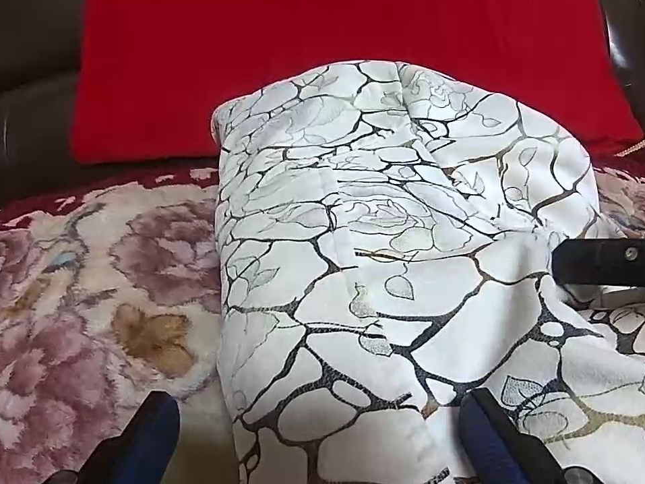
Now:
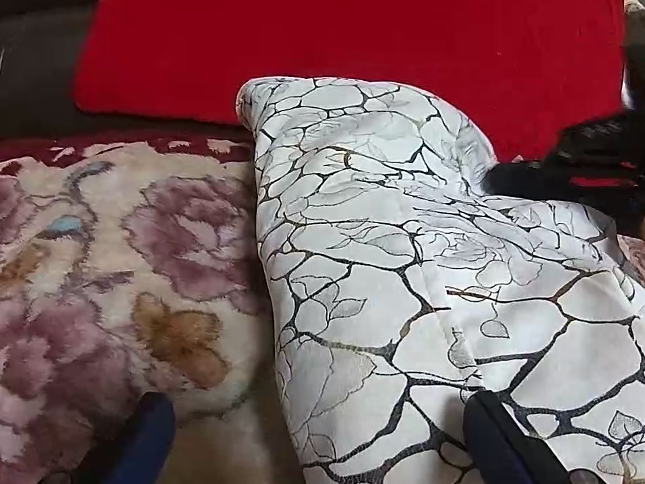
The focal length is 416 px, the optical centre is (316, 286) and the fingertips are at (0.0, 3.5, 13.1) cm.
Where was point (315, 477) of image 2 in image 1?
[237, 432]
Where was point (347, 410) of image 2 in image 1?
[253, 362]
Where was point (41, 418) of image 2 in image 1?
[33, 409]
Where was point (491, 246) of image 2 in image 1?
[416, 214]
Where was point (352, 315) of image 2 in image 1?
[266, 282]
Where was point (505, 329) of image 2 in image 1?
[410, 288]
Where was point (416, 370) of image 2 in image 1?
[315, 321]
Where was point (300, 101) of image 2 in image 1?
[250, 112]
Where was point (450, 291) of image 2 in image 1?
[359, 253]
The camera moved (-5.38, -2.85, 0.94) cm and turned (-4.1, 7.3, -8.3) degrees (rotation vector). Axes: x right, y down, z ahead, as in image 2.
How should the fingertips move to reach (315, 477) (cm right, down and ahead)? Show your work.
Same point in image 1: (237, 432)
Lens distortion: large, but it mostly cancels out here
With the camera's turn undone = (237, 432) rotated by (4.1, -7.3, 8.3) degrees = (164, 387)
Shift in x = 164 - 315 = -151 px
Pixels from centre = 164 - 316 = -152 px
Depth = (focal length · move right - pixels from centre · move ahead) / shift = (416 · (-5.38) - (-152) · 0.94) / (-151) = (-2238.08 - (-142.88)) / (-151) = -2095.2 / (-151) = 13.9 cm
Right of the camera ≈ -0.1 cm
Down from the camera ≈ 6.9 cm
Offset = (right, down, depth) - fingertips = (-0.1, 6.9, 13.9) - (0.0, 3.5, 13.1) = (-0.1, 3.4, 0.8) cm
Would closing now pinch that exact spot? no
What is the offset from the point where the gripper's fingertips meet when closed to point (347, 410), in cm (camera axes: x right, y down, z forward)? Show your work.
Same point in image 1: (253, 362)
Lens distortion: small
With the camera's turn undone = (253, 362) rotated by (4.1, -7.3, 8.3) degrees = (190, 319)
Shift in x = 190 - 347 = -157 px
Pixels from centre = 190 - 316 = -126 px
Depth = (focal length · move right - pixels from centre · move ahead) / shift = (416 · (-5.38) - (-126) · 0.94) / (-157) = (-2238.08 - (-118.44)) / (-157) = -2119.64 / (-157) = 13.5 cm
Right of the camera ≈ 1.0 cm
Down from the camera ≈ 4.2 cm
Offset = (right, down, depth) - fingertips = (1.0, 4.2, 13.5) - (0.0, 3.5, 13.1) = (1.0, 0.7, 0.4) cm
Would closing now pinch that exact spot? yes
